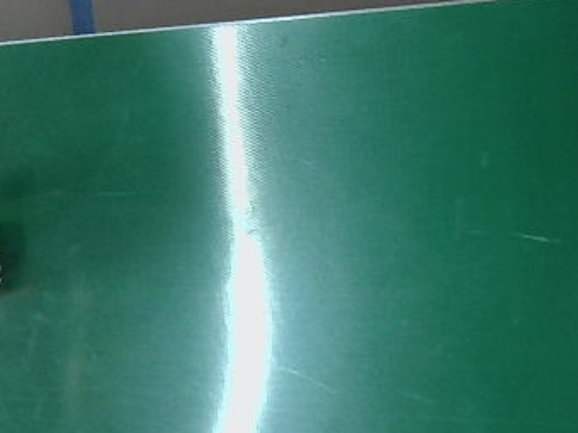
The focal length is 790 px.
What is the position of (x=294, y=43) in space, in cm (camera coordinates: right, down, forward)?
(0.2, -5.2, 23.6)

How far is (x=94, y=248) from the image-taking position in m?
0.275

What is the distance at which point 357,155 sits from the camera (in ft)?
0.777

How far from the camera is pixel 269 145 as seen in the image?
0.246 m

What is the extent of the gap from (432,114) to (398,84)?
0.013m

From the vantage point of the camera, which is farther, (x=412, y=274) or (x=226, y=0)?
(x=226, y=0)

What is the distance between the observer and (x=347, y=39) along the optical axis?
23.1cm

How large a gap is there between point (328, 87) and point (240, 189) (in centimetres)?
4.4

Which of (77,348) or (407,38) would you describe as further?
(77,348)

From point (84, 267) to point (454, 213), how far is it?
13.0cm

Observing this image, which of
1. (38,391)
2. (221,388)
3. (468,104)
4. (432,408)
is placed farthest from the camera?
(38,391)

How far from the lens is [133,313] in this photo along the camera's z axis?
0.901ft

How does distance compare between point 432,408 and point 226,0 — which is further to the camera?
point 226,0

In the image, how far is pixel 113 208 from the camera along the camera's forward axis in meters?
0.270

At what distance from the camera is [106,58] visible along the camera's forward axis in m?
0.259

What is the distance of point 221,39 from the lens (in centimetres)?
24.4

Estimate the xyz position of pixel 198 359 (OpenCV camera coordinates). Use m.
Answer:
(-0.030, 0.048, 0.269)

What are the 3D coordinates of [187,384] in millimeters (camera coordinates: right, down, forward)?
(-34, 57, 272)

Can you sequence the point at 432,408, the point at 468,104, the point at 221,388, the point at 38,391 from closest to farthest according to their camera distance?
the point at 468,104
the point at 432,408
the point at 221,388
the point at 38,391

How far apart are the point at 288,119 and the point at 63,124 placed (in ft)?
0.260

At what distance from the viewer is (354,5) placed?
11.61 inches

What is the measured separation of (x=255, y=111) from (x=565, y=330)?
11.4 centimetres

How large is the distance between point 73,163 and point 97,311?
5.2 centimetres
